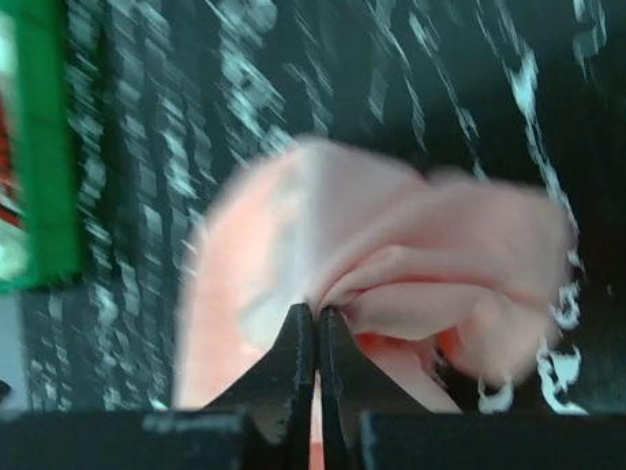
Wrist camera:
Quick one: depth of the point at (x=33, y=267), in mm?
Close to 579 millimetres.
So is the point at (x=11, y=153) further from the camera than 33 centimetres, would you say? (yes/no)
Yes.
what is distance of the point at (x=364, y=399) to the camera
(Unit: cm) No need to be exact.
Its depth is about 8 centimetres.
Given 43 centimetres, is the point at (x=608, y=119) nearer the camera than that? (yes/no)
Yes.
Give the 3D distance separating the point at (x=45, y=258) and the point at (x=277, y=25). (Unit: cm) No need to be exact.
It's about 37 centimetres.
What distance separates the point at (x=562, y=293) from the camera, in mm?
It's 284 millimetres away.
